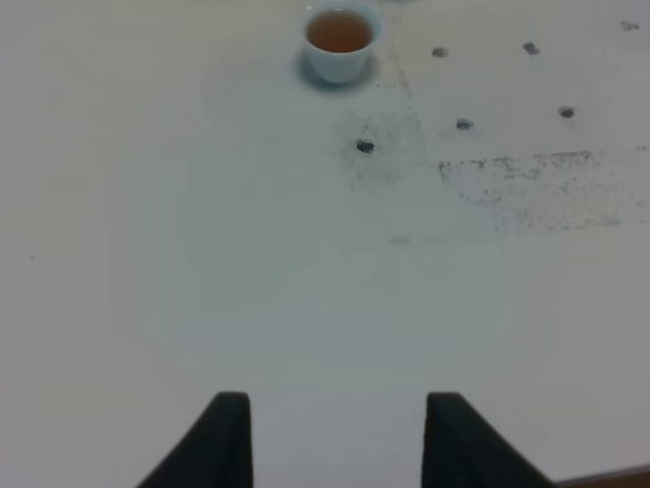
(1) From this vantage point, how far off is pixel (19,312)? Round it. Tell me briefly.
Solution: 35 centimetres or so.
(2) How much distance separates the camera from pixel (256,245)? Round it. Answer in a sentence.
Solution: It's roughly 38 centimetres from the lens.
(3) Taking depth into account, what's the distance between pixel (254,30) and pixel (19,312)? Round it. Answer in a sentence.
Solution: That's roughly 25 centimetres.
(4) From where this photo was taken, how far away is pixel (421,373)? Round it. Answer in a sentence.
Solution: It's about 34 centimetres away.
